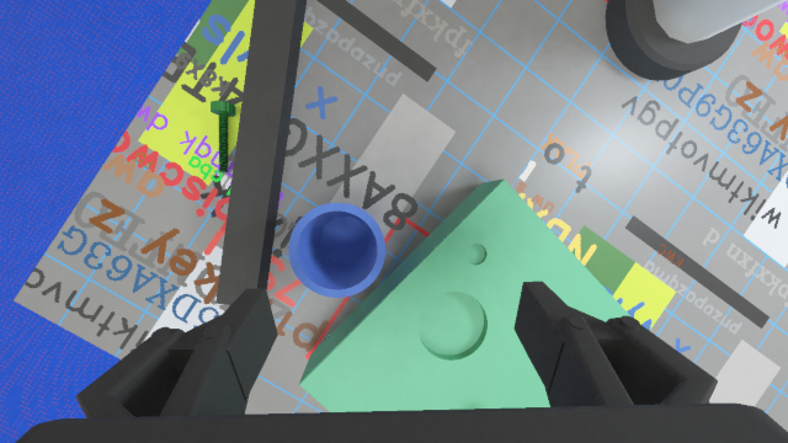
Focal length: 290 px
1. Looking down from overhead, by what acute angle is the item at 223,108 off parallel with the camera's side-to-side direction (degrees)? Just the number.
88
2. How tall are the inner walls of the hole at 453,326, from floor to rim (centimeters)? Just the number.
0.6
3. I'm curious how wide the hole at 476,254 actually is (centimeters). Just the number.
1.3
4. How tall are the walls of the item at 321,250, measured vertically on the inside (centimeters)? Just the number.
4.4
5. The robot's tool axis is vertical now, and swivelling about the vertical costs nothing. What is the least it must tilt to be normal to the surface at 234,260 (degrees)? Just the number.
0
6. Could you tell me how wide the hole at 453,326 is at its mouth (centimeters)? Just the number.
4.4
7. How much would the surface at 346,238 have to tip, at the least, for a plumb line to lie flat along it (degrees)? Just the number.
90
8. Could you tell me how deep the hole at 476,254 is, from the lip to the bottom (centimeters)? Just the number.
0.3
